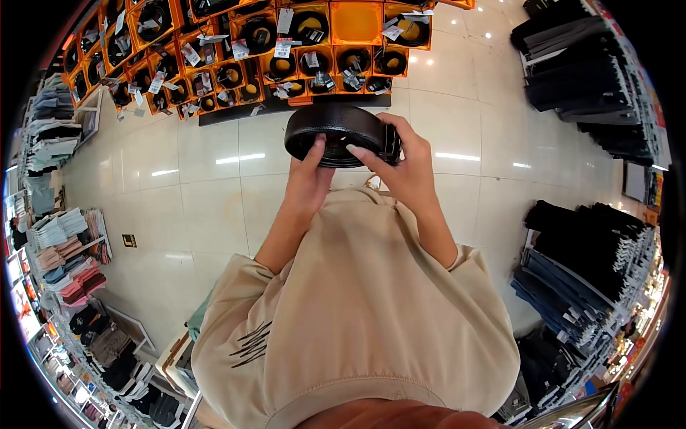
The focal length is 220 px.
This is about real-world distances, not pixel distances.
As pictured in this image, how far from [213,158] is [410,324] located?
1.645 m

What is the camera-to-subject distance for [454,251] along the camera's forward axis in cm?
36.7

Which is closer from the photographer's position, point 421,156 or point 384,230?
point 421,156

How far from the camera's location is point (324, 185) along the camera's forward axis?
340 millimetres

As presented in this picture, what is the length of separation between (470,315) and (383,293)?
13.1 centimetres

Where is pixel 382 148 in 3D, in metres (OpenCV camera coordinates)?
(0.048, -0.080, 0.238)

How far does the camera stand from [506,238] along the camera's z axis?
163.5 centimetres

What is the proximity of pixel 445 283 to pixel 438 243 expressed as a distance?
0.210 ft

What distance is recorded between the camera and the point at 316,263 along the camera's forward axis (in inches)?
12.08

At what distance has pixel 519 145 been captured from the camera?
4.474 feet

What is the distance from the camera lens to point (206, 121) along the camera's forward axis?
126.8 centimetres

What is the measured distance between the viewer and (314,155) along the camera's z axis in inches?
10.81

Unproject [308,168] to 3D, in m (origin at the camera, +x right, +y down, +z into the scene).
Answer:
(-0.043, -0.069, 0.291)

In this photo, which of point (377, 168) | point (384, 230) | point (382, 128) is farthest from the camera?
point (384, 230)

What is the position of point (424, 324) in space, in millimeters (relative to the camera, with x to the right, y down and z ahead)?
(98, 122, 225)

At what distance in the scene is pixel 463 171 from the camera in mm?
1420

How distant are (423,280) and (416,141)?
0.198 metres

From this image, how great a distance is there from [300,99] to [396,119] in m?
1.152

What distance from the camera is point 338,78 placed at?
39.70 inches

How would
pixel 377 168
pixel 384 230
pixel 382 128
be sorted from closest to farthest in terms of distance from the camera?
pixel 382 128 < pixel 377 168 < pixel 384 230

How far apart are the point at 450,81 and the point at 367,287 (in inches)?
65.88

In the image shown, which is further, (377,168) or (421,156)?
(377,168)
